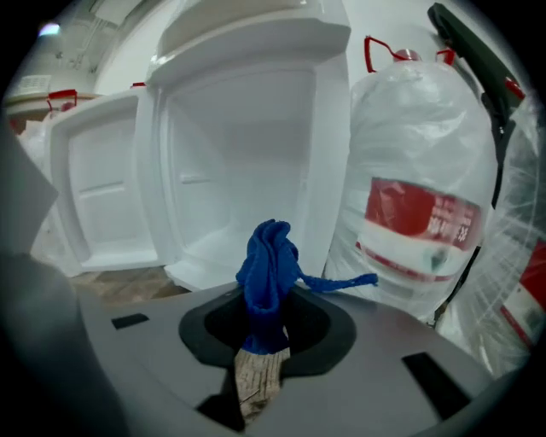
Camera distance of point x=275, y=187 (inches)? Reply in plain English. The distance between the camera and point x=275, y=187 comes out to 12.6 inches.
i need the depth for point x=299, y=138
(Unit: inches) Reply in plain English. From the viewpoint of this photo, point x=299, y=138 is 10.3 inches away.
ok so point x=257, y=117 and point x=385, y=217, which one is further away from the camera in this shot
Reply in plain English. Depth comparison of point x=257, y=117 and point x=385, y=217: the farther is point x=257, y=117.
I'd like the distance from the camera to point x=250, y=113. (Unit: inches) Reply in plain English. In camera coordinates, point x=250, y=113 has a depth of 10.1 inches.
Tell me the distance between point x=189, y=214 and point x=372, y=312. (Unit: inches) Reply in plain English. A straight line from point x=189, y=214 to point x=372, y=312 would be 12.5 inches long.
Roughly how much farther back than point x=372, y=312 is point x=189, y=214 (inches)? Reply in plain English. The extra depth of point x=189, y=214 over point x=372, y=312 is 8.1 inches.
